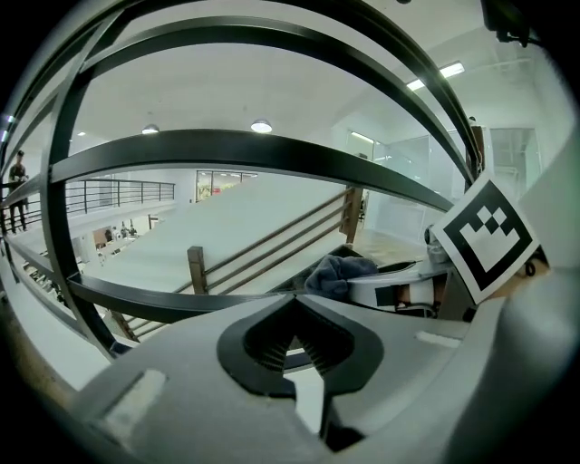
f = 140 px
**Question:** If you stretched a string from the spot at (412, 242) straight to the cloth at (337, 275), how long would it be?
[A] 1.7 m [B] 0.9 m [C] 3.4 m [D] 0.4 m
**Answer:** [C] 3.4 m

**Question:** How far away does the spot at (412, 242) sit from the point where this was shot?
[A] 2.4 m [B] 1.2 m
**Answer:** [A] 2.4 m

**Question:** What's the distance from my viewpoint to the spot at (408, 215)?
[A] 2.5 m [B] 1.5 m [C] 4.3 m
**Answer:** [A] 2.5 m

**Question:** Distance of the spot at (352, 137) from the lens?
[A] 1.4 m [B] 2.7 m
**Answer:** [B] 2.7 m

**Question:** Guess how far the spot at (258, 227) is from the lens.
[A] 1.1 m [B] 3.5 m [C] 1.6 m [D] 2.3 m
**Answer:** [C] 1.6 m

**Question:** Report the depth value at the spot at (281, 217).
[A] 1.6 m [B] 0.5 m [C] 0.9 m
**Answer:** [A] 1.6 m

